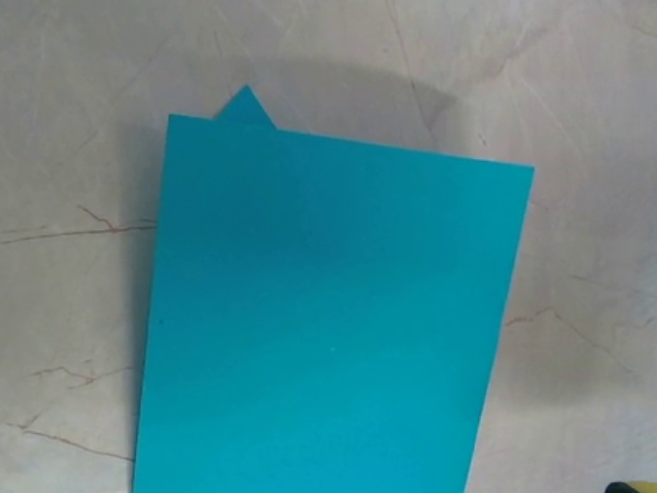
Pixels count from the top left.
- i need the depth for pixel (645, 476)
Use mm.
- 318 mm.
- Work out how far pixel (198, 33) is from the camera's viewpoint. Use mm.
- 121 mm.
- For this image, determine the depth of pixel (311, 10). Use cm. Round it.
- 14 cm.
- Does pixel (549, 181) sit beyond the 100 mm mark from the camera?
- Yes.
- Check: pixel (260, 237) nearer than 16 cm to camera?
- Yes.
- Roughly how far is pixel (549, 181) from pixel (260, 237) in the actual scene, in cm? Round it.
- 13 cm.
